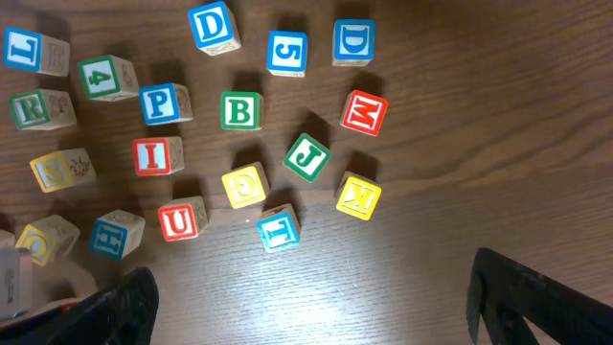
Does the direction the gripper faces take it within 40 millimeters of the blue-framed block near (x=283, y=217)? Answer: no
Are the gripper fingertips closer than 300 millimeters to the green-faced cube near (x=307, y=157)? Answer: yes
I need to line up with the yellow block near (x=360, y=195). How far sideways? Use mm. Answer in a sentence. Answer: The arm's lateral step to align the jaws with the yellow block near (x=360, y=195) is 47 millimeters to the right.
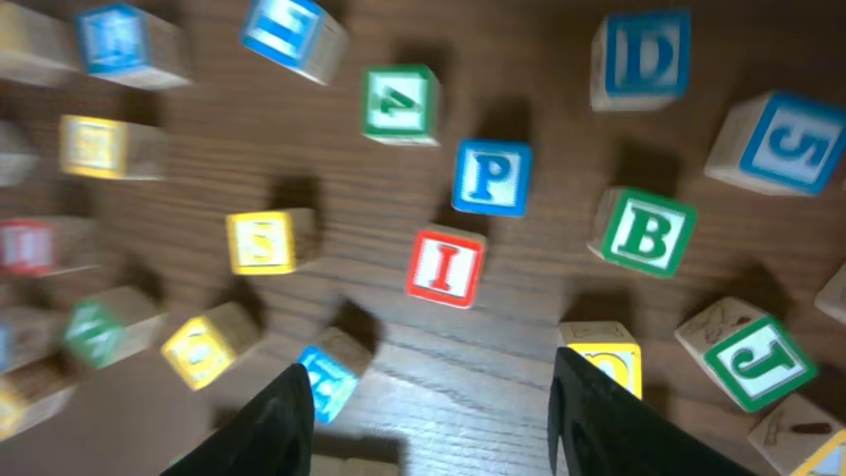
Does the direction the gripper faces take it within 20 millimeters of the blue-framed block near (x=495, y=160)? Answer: no
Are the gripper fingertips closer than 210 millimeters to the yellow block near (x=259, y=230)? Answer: yes
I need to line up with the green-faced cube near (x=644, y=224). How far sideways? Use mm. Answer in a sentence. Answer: The arm's lateral step to align the jaws with the green-faced cube near (x=644, y=224) is 90 millimeters to the right.
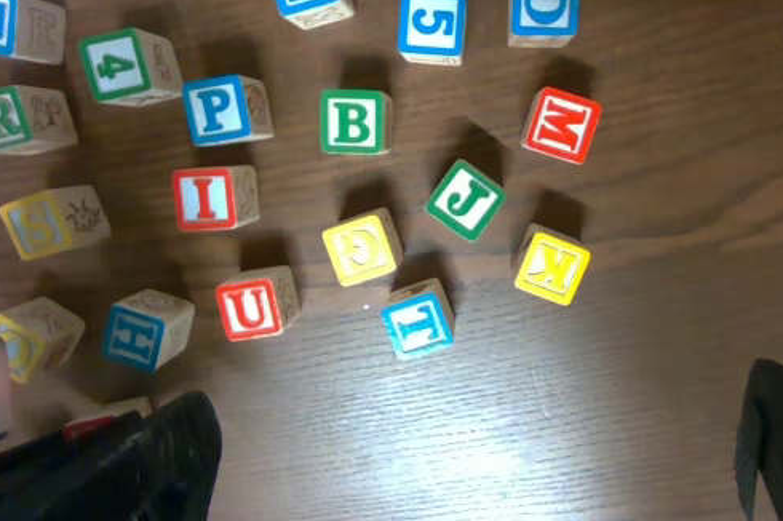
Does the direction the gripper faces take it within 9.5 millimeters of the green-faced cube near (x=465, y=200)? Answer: no
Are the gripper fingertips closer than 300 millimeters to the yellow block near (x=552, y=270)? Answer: yes
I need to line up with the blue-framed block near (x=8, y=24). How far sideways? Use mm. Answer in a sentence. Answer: The arm's lateral step to align the jaws with the blue-framed block near (x=8, y=24) is 219 millimeters to the left.
